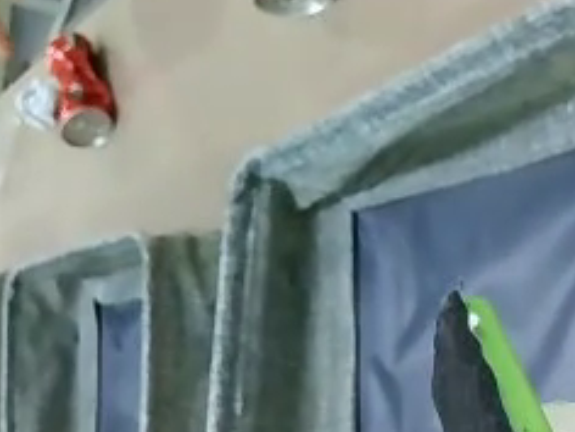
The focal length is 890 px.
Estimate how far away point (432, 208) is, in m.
0.438
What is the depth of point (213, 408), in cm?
46.6
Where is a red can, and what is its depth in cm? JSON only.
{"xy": [86, 103], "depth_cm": 85.9}
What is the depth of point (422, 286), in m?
0.436
